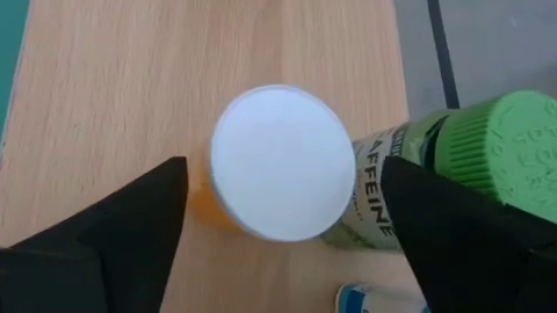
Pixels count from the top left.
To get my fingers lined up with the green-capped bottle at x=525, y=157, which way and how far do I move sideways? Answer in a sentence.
The side-to-side move that centers the gripper on the green-capped bottle at x=525, y=157 is 59 mm right.

